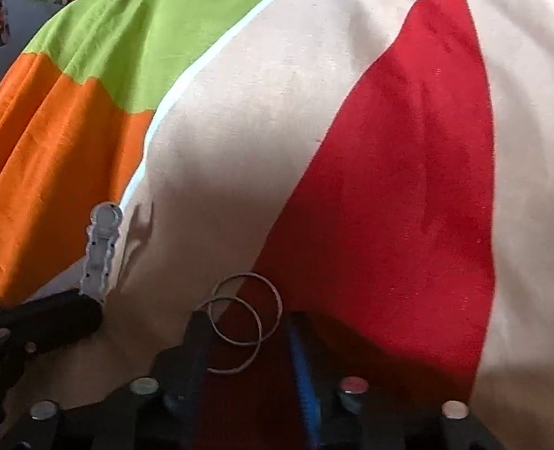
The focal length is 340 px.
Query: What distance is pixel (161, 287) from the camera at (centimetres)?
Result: 13.3
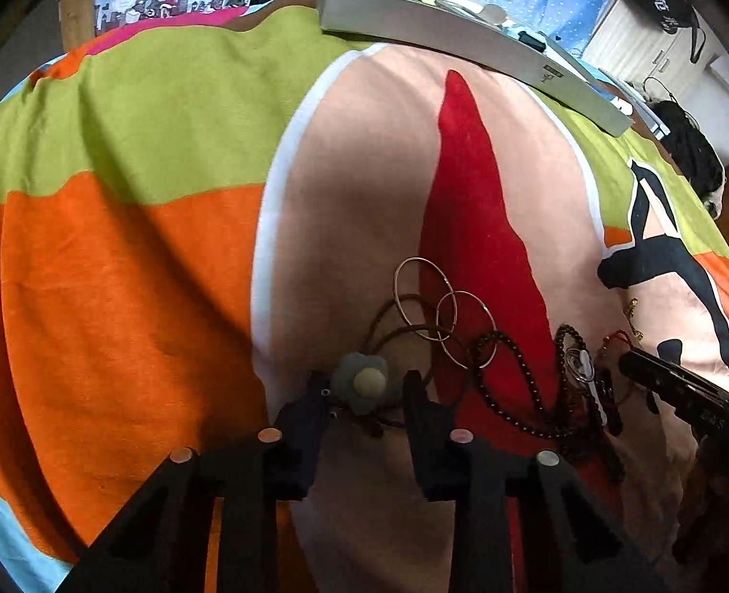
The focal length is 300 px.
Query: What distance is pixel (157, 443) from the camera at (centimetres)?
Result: 6.7
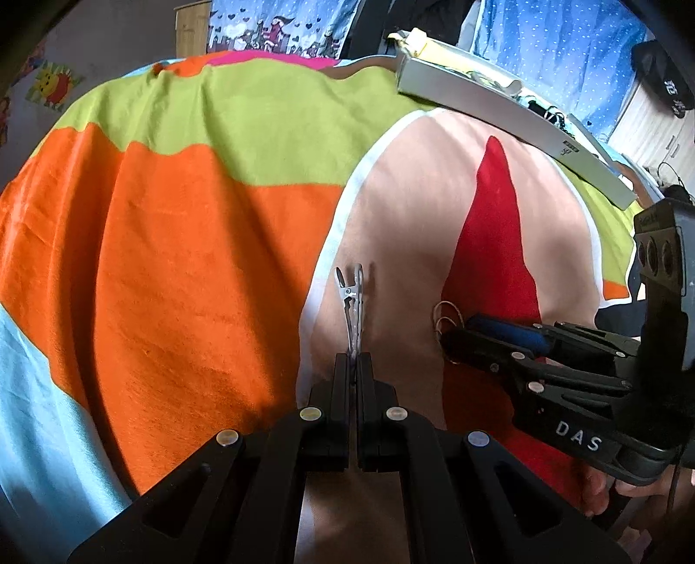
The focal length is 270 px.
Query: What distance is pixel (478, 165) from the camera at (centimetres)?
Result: 17.9
